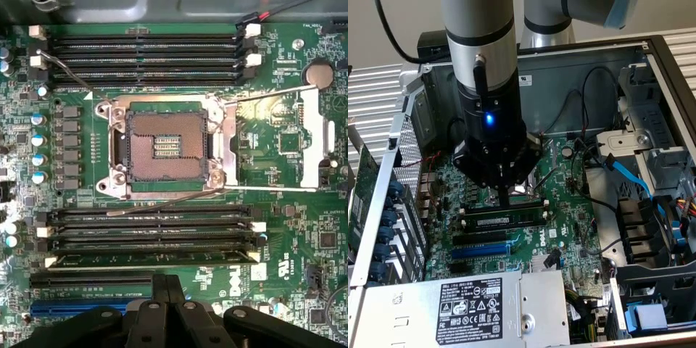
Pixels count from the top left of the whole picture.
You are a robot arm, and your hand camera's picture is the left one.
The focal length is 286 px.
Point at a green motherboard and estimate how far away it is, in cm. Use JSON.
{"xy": [275, 155], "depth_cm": 21.2}
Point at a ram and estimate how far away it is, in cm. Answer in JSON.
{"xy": [151, 257], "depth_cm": 19.6}
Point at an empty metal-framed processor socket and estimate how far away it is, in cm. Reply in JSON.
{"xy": [160, 145], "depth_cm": 21.0}
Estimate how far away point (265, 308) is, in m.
0.214
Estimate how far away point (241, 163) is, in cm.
21.2
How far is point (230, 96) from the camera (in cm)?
21.0
